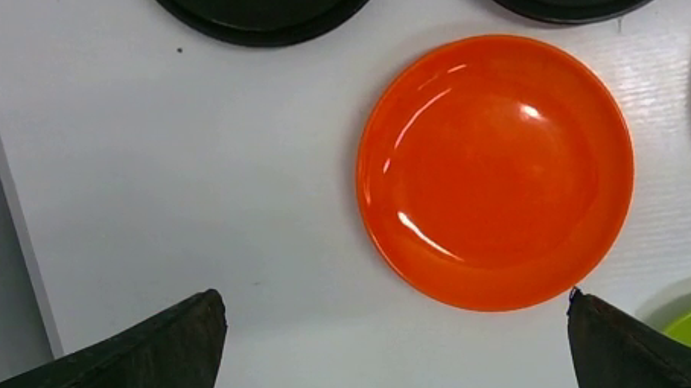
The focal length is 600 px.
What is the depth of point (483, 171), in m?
0.337
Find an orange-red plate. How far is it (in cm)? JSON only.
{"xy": [495, 154], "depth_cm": 33.5}
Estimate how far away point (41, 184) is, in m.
0.341
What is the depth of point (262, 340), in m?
0.360
